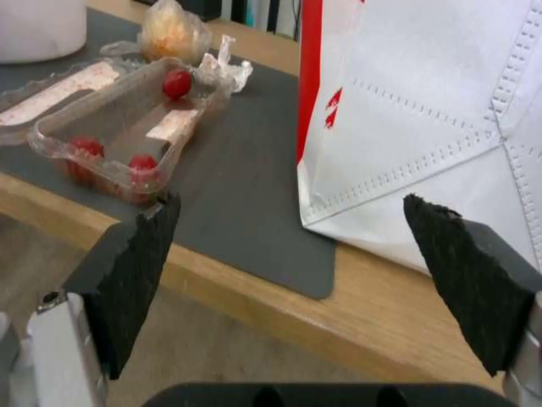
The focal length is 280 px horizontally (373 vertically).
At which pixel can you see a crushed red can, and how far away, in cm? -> I don't see any crushed red can in this image.
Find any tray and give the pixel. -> column 124, row 130
